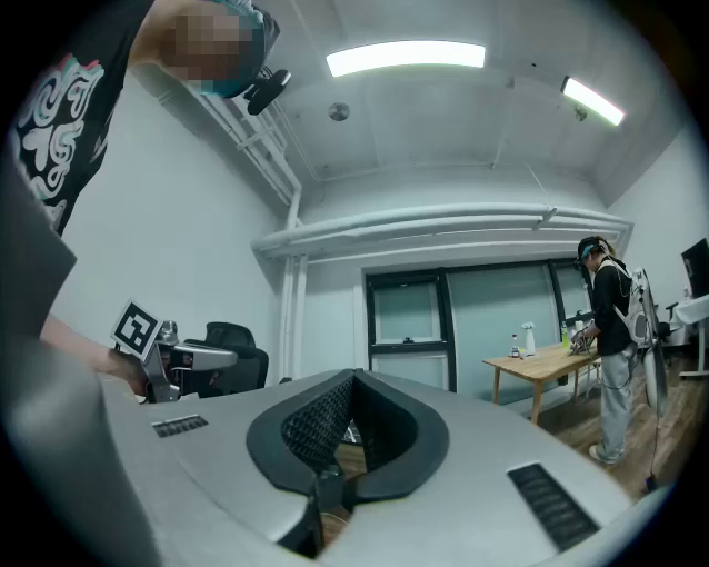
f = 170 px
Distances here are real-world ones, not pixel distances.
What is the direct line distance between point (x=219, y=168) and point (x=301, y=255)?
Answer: ~1270 mm.
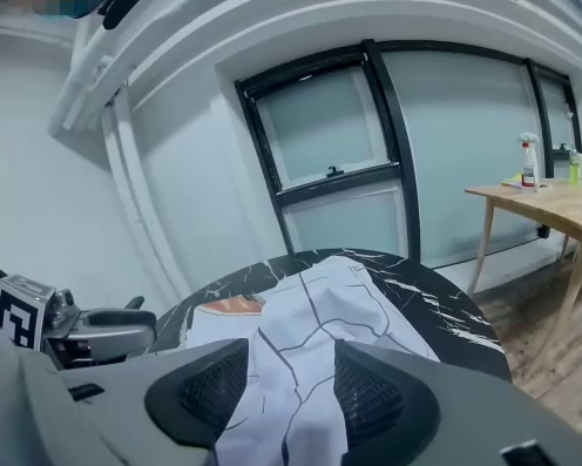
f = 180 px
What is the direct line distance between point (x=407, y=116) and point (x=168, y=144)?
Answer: ~1523 mm.
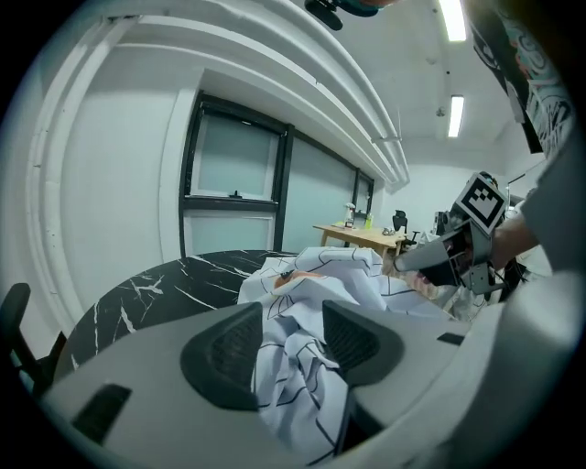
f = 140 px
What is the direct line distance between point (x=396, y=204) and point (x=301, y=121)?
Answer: ~3438 mm.
